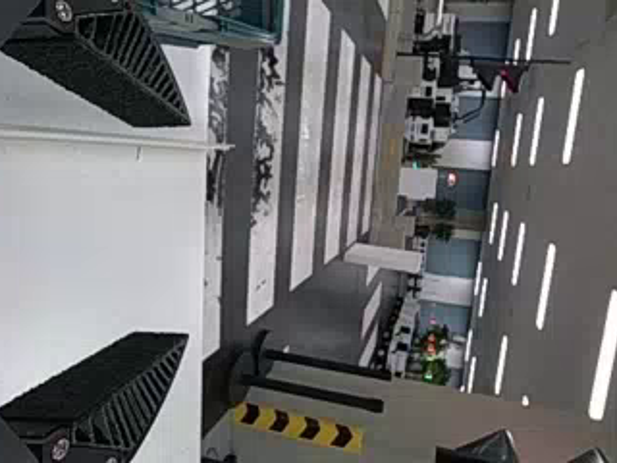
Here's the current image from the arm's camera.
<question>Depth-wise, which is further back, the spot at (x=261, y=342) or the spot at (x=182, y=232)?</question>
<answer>Farther: the spot at (x=261, y=342)</answer>
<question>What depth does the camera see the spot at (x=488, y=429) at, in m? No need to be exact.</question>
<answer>It's 2.4 m away.</answer>
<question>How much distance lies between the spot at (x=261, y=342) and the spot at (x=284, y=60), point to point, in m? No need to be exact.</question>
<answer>Roughly 1.8 m in a straight line.</answer>
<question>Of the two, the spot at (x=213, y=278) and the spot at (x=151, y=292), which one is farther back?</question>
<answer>The spot at (x=213, y=278) lies farther out.</answer>
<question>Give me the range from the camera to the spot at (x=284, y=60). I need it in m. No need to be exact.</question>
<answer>2.7 m, roughly.</answer>
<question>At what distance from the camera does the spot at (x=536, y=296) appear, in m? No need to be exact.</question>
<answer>It's 6.3 m away.</answer>
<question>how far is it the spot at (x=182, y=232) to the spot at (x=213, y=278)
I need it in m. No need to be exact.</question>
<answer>About 1.6 m apart.</answer>
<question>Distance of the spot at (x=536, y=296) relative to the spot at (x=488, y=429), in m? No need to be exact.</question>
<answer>Straight line: 4.6 m.</answer>
